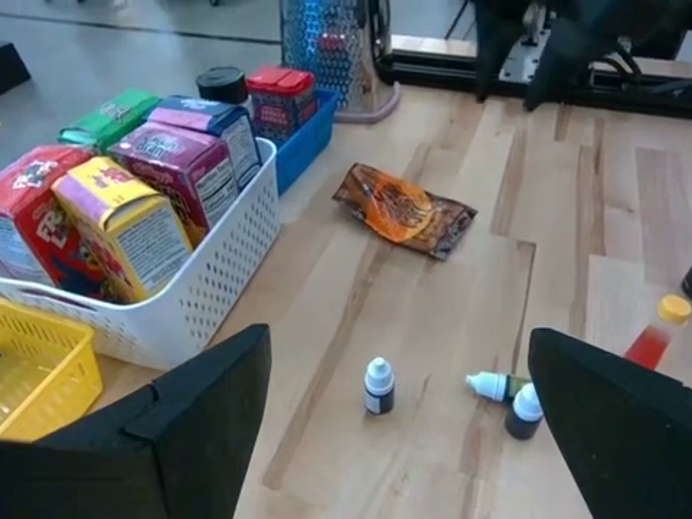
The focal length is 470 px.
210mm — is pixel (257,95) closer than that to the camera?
No.
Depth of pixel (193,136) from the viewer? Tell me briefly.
The camera sees pixel (193,136) at a depth of 316mm.
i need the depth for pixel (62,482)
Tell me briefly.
From the viewpoint of this photo, pixel (62,482) is 44mm away.
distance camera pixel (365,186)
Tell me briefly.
Judging by eye, pixel (365,186) is 428mm from the camera.
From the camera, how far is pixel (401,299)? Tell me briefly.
The image puts pixel (401,299) at a depth of 372mm.
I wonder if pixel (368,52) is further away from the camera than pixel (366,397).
Yes.
